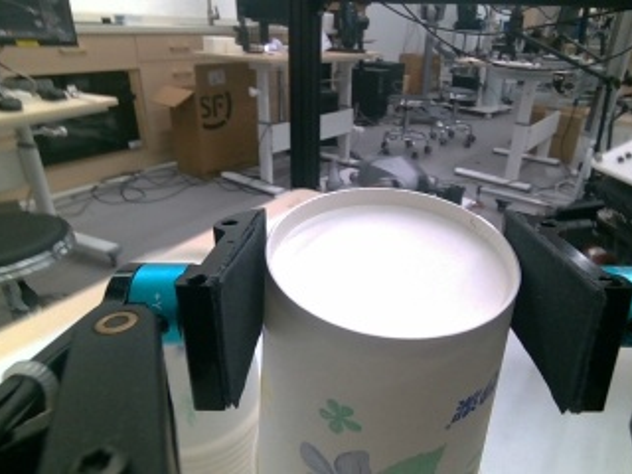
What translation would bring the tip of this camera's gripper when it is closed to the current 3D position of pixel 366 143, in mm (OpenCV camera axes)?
(404, -786, 3427)

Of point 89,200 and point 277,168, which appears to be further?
point 277,168

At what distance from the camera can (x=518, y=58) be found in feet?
4.894

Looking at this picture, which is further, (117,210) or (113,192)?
(113,192)

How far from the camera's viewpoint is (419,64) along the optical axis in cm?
484.2

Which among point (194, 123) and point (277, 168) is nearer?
point (194, 123)

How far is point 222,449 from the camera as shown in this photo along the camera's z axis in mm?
217

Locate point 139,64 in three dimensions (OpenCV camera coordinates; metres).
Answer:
(-1.045, -1.027, 2.611)

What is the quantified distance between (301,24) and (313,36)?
4.9cm

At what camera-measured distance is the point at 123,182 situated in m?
2.613

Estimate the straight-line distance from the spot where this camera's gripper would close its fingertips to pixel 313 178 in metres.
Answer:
1.461

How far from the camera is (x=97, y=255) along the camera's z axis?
5.898ft

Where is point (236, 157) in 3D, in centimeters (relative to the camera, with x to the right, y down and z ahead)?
(-50.4, -50.9, 276.9)

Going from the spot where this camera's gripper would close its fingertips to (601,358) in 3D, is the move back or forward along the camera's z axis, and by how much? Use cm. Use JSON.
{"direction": "back", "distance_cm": 4.4}

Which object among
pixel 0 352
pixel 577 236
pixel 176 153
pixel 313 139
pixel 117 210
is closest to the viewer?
pixel 577 236

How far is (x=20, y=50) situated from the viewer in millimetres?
2156

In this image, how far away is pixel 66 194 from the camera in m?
2.460

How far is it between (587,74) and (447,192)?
74.4 centimetres

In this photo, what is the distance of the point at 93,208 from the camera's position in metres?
2.284

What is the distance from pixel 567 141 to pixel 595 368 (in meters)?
3.469

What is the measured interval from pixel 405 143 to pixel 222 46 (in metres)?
1.622

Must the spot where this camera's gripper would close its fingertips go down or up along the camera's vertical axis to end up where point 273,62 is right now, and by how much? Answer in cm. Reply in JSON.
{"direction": "up", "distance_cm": 85.1}

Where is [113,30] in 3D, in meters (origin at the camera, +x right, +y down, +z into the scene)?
(-1.122, -1.149, 2.451)

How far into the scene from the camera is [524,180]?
274.7 centimetres

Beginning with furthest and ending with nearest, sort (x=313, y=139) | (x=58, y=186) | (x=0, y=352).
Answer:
1. (x=58, y=186)
2. (x=313, y=139)
3. (x=0, y=352)

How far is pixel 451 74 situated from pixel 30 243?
475.6 cm

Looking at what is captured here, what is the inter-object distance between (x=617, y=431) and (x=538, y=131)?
107.30 inches
